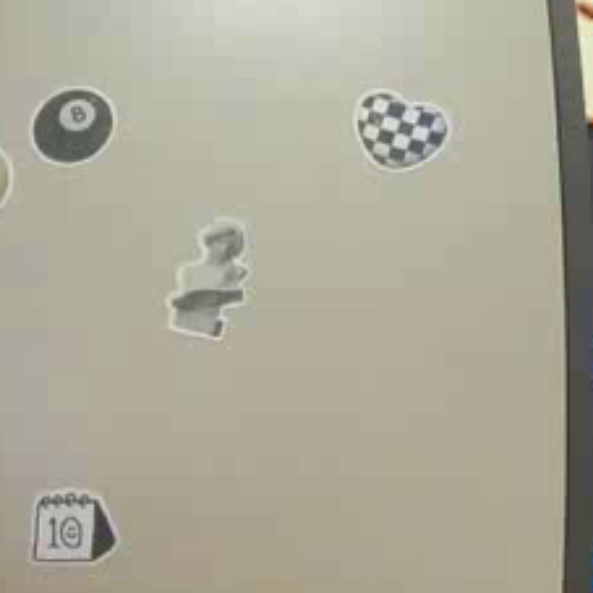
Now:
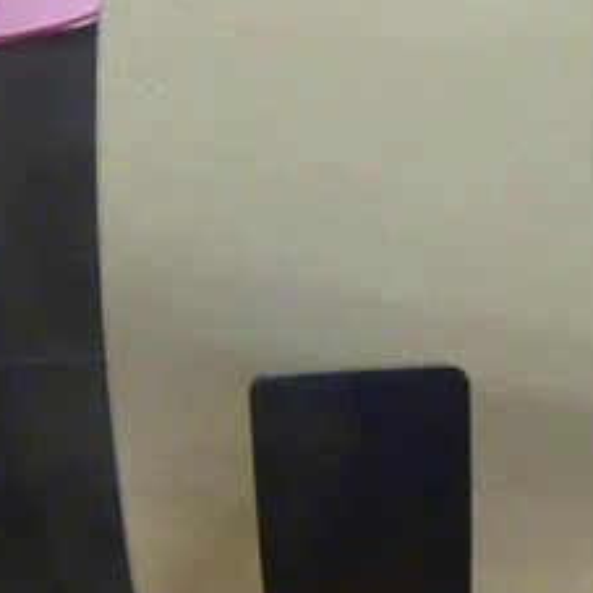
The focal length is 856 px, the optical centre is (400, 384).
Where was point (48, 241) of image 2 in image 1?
out of view
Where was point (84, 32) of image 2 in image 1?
out of view
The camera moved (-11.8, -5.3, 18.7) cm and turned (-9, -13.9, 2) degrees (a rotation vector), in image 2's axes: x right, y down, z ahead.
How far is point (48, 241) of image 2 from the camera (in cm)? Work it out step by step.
Match in image 1: out of view, so can't triangulate
Depth: about 71.6 cm
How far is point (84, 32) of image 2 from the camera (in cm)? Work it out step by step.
Match in image 1: out of view, so can't triangulate
Depth: about 69.7 cm
